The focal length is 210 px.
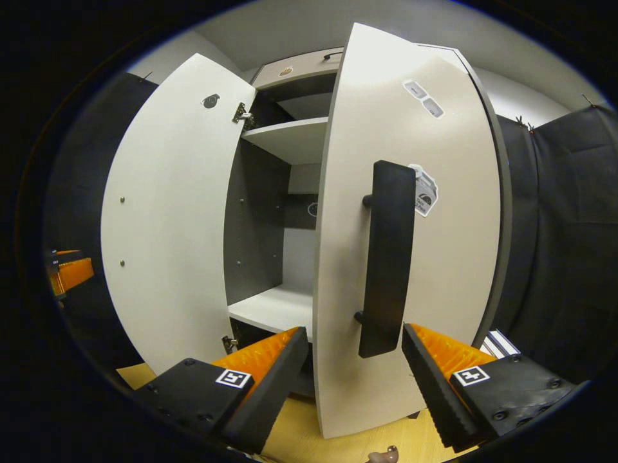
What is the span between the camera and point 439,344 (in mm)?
86

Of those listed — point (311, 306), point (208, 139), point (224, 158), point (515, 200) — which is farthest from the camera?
point (515, 200)

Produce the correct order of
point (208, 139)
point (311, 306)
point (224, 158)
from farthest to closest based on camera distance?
point (311, 306) > point (224, 158) > point (208, 139)

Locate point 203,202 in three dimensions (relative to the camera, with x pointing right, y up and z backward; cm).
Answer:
(-19.9, 6.1, -34.5)

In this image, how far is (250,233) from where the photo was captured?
1.591 feet

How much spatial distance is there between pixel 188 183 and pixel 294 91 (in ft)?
1.183

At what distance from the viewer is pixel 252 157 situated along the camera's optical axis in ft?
1.502

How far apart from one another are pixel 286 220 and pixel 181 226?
352 millimetres

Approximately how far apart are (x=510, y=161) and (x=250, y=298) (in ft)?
3.937

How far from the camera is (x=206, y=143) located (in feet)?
1.050

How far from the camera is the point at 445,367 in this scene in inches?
2.44

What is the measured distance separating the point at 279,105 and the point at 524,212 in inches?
43.13

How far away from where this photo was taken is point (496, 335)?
1.007 ft

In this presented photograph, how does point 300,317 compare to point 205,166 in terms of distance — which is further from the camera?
point 300,317

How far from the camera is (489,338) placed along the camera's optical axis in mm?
315

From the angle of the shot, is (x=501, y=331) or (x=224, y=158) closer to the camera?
(x=224, y=158)

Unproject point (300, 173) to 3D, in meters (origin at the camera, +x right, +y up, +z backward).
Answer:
(-0.030, 0.198, -0.603)

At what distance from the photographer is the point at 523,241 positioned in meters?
0.529

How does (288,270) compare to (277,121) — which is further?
(288,270)

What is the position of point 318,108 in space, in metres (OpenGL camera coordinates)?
(0.008, 0.412, -0.506)

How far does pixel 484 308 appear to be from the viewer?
0.189 meters

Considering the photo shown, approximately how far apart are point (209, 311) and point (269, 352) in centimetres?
32.3

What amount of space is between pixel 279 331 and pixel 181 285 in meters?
0.203
